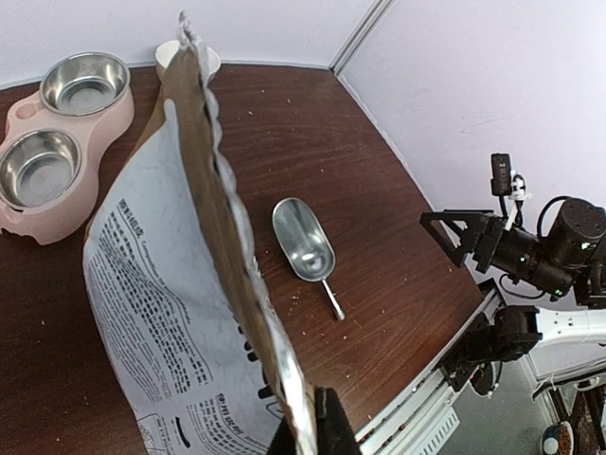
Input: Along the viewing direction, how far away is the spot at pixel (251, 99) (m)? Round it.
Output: 0.58 metres
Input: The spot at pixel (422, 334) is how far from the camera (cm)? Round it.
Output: 51 centimetres
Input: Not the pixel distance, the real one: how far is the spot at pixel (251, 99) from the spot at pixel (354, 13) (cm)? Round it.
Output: 38 centimetres
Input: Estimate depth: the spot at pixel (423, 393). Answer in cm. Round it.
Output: 45 centimetres
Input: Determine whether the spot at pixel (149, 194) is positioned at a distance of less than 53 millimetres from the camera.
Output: no
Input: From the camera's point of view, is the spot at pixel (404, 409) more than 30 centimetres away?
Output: yes
